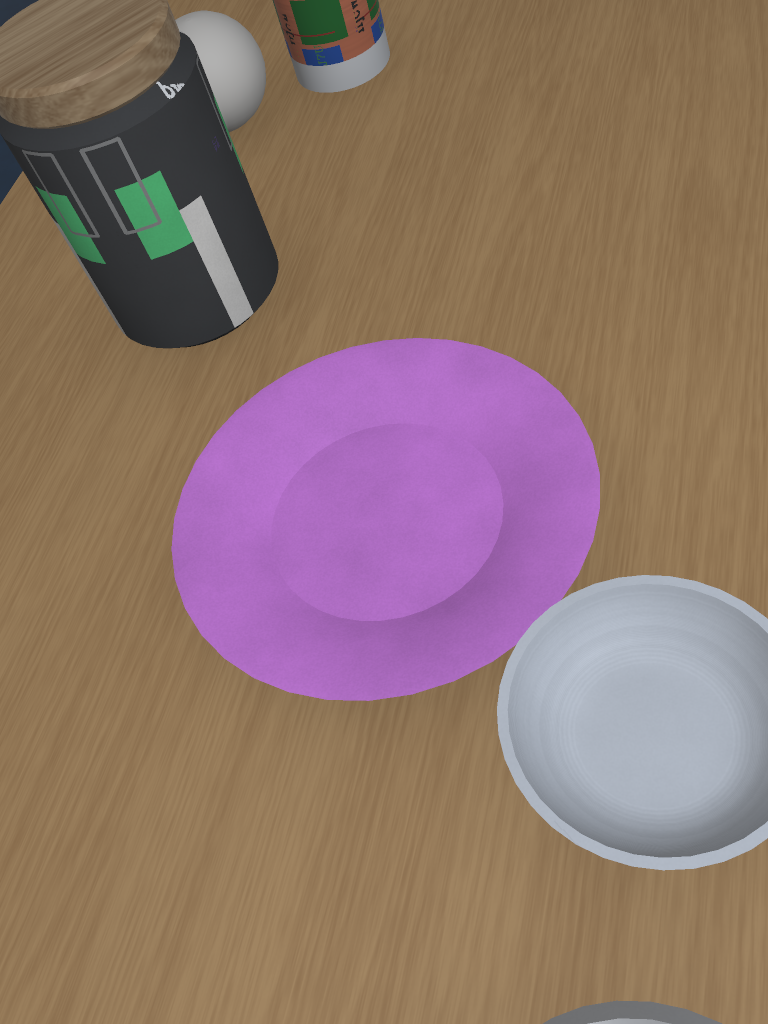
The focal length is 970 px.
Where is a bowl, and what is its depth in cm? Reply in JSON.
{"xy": [643, 721], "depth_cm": 27.5}
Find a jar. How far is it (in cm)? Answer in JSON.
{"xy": [135, 166], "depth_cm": 33.8}
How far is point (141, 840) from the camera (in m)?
0.292
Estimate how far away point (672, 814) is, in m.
0.259
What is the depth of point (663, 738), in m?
0.271
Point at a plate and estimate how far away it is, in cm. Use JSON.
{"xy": [385, 519], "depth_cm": 33.5}
